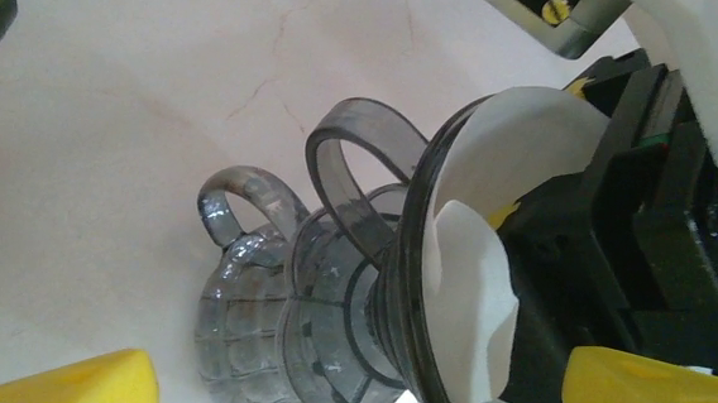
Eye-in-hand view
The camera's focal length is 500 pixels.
does the gripper need to shift left to line up with the filter @ 475,265
A: Yes
B: No
Answer: B: No
How far away from the fingertips is the dripper @ 417,217?
A: 0.032 m
B: 0.048 m
Answer: A: 0.032 m
how far forward along the approach axis is the filter @ 475,265 relative to the finger tips
Give it in m.
Answer: 0.014 m.
up or down, end-effector frame, gripper line to the filter @ 475,265, how far
Give it in m.
Answer: 0.015 m up.
